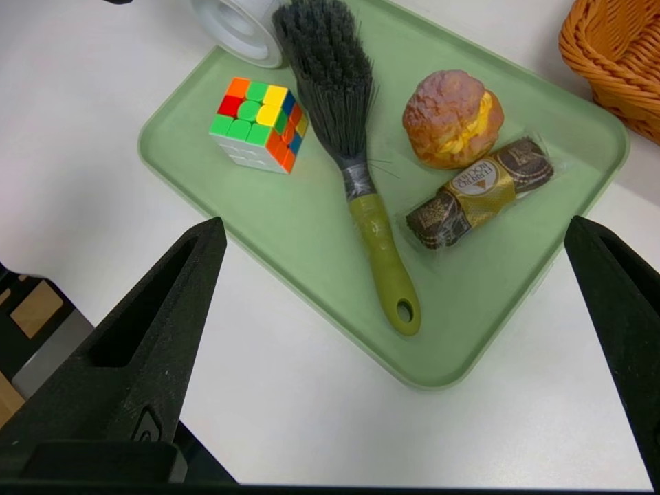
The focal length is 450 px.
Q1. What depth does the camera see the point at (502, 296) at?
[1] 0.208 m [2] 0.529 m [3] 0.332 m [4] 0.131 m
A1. 3

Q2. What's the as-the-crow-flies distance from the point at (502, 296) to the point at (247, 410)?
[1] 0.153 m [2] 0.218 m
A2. 2

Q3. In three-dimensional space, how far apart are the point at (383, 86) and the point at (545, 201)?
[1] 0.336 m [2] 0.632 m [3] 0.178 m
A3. 3

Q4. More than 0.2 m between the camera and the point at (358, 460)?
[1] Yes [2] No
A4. 1

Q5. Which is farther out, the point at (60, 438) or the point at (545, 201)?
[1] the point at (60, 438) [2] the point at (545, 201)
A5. 2

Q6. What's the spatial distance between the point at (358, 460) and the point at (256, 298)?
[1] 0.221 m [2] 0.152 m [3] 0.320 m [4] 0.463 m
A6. 2

